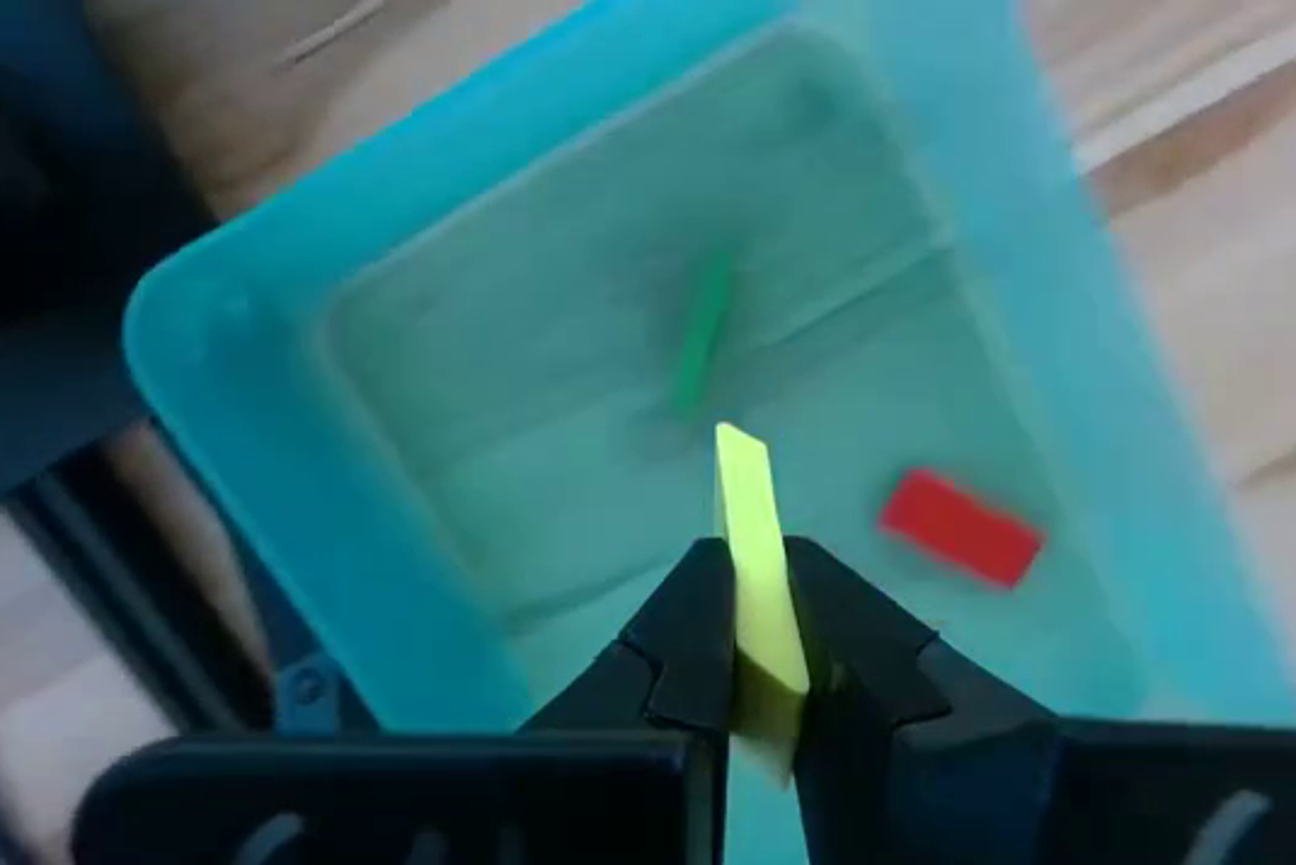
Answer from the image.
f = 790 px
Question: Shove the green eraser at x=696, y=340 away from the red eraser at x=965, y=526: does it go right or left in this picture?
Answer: left

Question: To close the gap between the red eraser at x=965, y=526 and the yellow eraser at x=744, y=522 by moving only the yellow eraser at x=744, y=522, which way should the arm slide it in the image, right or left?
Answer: right

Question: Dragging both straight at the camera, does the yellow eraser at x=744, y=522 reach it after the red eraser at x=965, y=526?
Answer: no

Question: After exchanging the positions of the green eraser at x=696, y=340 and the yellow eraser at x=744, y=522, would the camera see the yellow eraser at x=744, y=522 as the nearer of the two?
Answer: no

